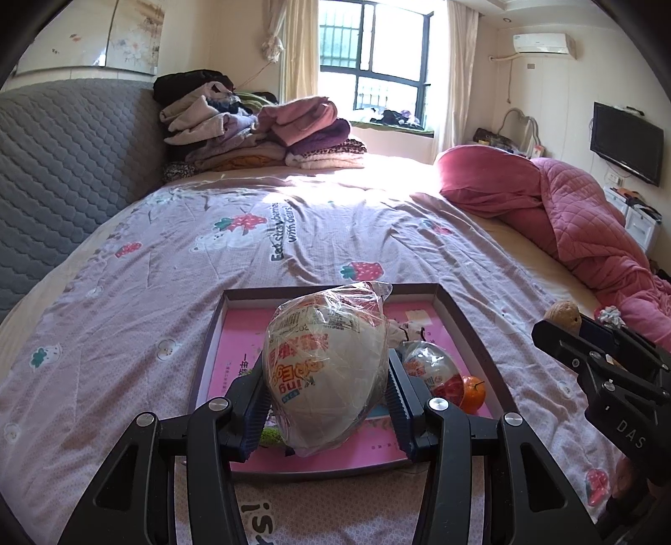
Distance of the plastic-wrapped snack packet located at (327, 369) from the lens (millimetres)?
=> 75 mm.
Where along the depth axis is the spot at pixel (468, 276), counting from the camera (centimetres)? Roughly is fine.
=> 42 cm.
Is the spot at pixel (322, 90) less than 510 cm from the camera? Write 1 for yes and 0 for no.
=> 1
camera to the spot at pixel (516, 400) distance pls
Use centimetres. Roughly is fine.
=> 22 cm.
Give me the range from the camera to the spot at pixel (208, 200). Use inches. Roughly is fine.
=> 24 in.
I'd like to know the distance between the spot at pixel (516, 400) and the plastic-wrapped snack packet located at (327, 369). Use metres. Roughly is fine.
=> 0.28 m.
